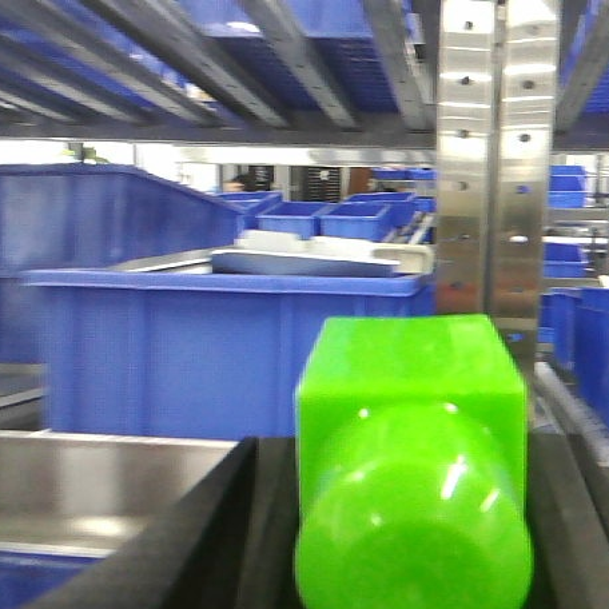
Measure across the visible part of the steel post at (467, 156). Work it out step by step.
Real size ~ 5.0 cm
Edge pixels: (437, 155), (489, 157)
Size in pixels = sqrt((489 - 437)**2 + (157 - 155)**2) = 52 px
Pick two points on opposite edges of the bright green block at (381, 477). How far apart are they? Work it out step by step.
Real size ~ 3.1 cm
Edge pixels: (299, 477), (525, 477)
Size in pixels = 525 - 299 = 226 px
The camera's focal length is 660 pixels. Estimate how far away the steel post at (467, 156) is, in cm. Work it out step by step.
Depth = focal length * real size / size in pixels = 660 * 5.0 / 52 = 63.5 cm
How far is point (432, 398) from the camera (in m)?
0.091
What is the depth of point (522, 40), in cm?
61.2
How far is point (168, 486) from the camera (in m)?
0.595
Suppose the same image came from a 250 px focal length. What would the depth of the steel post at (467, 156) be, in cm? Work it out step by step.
Depth = focal length * real size / size in pixels = 250 * 5.0 / 52 = 24.0 cm
